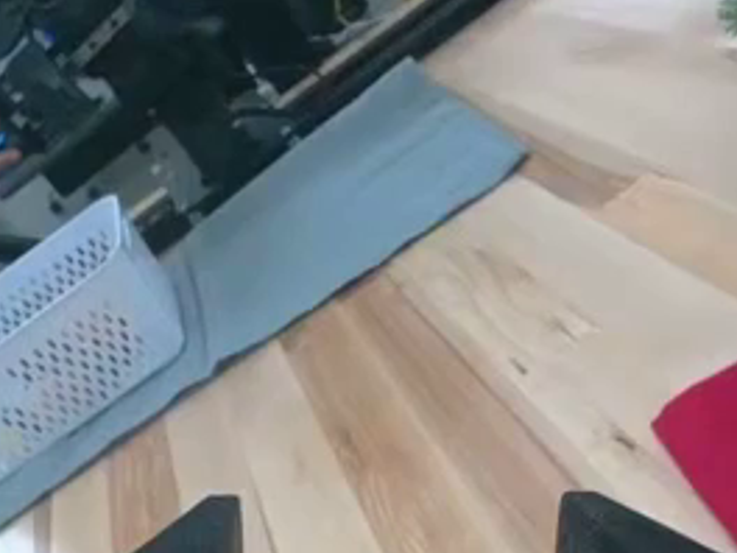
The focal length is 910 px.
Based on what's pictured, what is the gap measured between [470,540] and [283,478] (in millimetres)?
126

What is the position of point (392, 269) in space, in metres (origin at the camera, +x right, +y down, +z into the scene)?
(0.013, -0.003, 0.548)

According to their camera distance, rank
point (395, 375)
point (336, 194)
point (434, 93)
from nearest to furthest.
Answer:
point (395, 375) < point (336, 194) < point (434, 93)

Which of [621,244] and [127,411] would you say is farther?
[127,411]

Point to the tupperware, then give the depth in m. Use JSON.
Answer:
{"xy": [48, 339], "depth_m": 0.575}

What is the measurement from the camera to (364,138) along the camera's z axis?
72.9cm

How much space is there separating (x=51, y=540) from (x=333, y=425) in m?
0.198

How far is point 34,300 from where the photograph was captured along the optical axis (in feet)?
2.310

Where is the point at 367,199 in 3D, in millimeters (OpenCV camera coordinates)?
(-2, -52, 637)

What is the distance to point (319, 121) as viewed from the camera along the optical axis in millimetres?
797

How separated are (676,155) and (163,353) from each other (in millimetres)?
344

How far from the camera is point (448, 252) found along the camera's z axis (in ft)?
1.736

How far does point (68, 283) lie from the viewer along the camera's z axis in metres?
0.707

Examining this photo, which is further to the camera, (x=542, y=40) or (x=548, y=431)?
(x=542, y=40)

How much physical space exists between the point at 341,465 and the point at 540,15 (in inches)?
18.12

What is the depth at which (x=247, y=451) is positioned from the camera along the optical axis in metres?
0.479

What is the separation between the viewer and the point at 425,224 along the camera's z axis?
566mm

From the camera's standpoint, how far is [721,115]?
1.601 feet
